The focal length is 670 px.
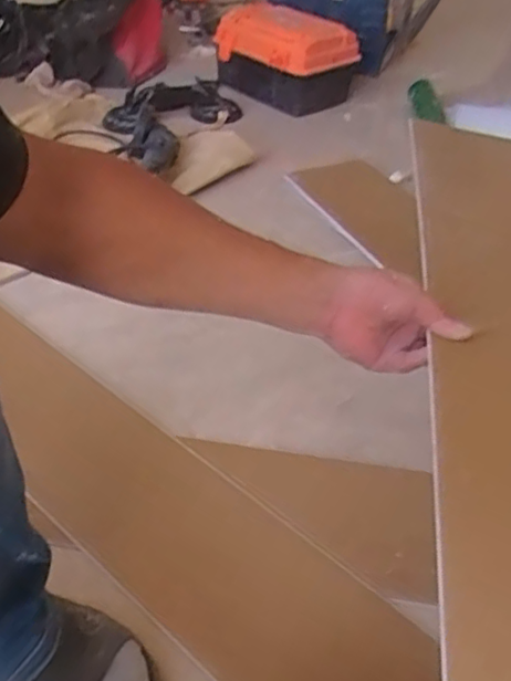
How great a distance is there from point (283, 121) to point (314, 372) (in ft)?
3.43

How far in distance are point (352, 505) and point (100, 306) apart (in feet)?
1.73

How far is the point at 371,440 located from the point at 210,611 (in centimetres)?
29.8

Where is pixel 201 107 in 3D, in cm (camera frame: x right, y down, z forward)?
(-13.7, -58.5, 170.9)

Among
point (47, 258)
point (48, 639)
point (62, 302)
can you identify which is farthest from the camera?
point (62, 302)

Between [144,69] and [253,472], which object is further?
[144,69]

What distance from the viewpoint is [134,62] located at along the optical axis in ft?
6.14

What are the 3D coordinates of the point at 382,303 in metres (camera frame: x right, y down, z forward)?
(0.104, -0.030, 0.569)

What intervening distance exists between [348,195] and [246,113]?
0.53 m

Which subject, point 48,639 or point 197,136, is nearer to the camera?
point 48,639

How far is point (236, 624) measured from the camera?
27.83 inches

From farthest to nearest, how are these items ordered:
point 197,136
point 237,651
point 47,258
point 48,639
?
point 197,136 → point 237,651 → point 48,639 → point 47,258

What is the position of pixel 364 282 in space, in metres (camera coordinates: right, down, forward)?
(0.090, -0.048, 0.569)

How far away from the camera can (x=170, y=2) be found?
8.145 feet

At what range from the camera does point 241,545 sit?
755 millimetres

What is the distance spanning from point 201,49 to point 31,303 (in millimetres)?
1429

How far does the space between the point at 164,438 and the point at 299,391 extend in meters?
0.20

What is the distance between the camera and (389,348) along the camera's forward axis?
1.949 feet

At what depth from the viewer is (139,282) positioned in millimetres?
499

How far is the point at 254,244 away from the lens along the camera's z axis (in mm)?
549

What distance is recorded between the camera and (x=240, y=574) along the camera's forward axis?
0.74 meters

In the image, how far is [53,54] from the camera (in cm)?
180.2

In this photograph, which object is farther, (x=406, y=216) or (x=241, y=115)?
(x=241, y=115)
